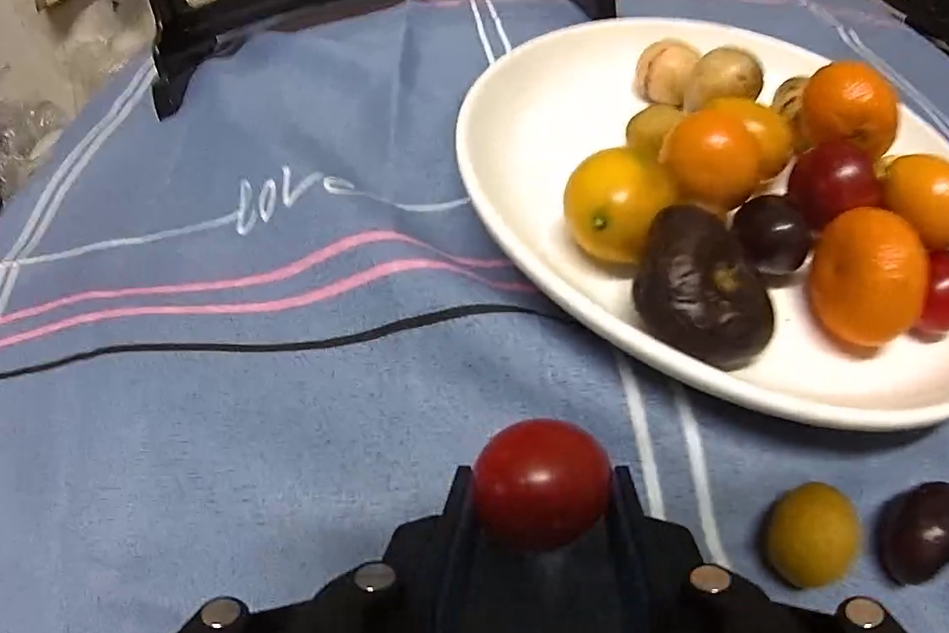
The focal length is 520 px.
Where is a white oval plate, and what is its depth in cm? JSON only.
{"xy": [507, 150], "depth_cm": 19.2}
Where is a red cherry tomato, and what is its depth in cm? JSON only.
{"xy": [542, 484], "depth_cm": 10.2}
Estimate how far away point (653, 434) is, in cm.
13.6
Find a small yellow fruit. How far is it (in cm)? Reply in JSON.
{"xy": [811, 535], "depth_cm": 10.9}
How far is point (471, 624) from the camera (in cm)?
11.4
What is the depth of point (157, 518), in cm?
12.2
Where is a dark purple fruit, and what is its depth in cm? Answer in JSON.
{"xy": [927, 531], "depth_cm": 10.6}
